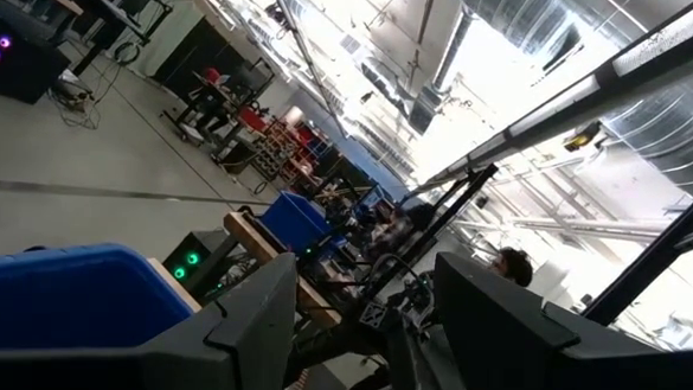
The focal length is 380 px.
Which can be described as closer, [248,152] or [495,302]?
[495,302]

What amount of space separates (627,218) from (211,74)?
17.027 feet

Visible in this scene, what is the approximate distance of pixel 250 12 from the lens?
5.346 metres

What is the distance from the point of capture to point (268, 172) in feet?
18.153

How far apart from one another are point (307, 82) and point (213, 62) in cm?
134.3

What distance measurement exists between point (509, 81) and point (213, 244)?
2.623 metres

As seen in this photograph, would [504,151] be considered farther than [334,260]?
Yes

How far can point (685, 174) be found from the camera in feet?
6.923

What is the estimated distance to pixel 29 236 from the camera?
1.887 m

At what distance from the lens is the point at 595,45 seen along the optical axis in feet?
6.619

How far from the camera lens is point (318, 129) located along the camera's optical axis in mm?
5541

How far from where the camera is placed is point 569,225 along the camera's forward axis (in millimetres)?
4138

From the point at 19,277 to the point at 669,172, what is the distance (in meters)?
2.817

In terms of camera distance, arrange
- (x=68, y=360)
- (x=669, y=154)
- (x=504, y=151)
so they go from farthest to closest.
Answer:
(x=504, y=151) > (x=669, y=154) > (x=68, y=360)

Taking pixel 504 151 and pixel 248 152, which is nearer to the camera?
pixel 504 151

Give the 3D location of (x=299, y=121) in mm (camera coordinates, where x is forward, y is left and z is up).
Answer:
(5539, 684, 1053)

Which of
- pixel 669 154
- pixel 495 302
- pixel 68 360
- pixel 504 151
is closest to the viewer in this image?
pixel 68 360

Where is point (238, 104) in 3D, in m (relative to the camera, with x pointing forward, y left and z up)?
(5.397, 1.519, 1.266)

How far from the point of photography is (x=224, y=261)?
2.153 metres

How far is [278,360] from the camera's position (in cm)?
8.1

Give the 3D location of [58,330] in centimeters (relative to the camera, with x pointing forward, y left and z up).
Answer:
(46.0, 35.8, -16.8)

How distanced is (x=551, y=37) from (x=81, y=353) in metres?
2.580

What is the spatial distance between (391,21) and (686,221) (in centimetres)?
393.7
